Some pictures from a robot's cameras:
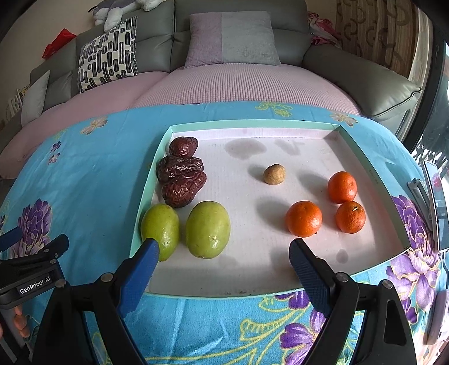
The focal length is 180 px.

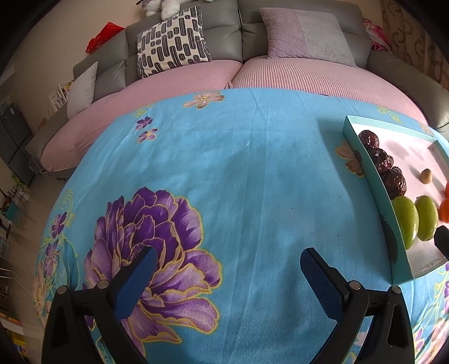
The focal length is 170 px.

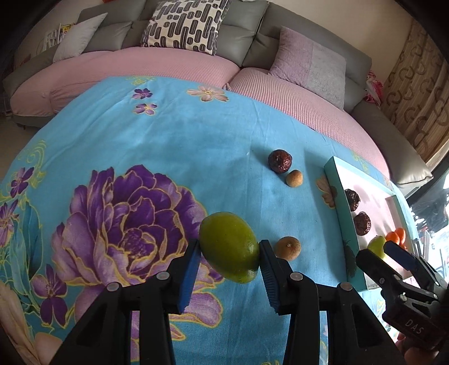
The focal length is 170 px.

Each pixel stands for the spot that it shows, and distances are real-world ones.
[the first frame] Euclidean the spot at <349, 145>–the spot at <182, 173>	256 mm
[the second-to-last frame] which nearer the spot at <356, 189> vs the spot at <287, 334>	The spot at <287, 334>
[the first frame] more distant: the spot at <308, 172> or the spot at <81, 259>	The spot at <308, 172>
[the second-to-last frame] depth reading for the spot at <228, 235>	149 mm
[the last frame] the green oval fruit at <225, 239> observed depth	101 mm
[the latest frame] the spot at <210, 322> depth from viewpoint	112 mm
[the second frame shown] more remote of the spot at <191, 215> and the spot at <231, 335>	The spot at <191, 215>
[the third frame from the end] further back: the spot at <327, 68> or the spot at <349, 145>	The spot at <327, 68>
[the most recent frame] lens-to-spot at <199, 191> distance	178 mm
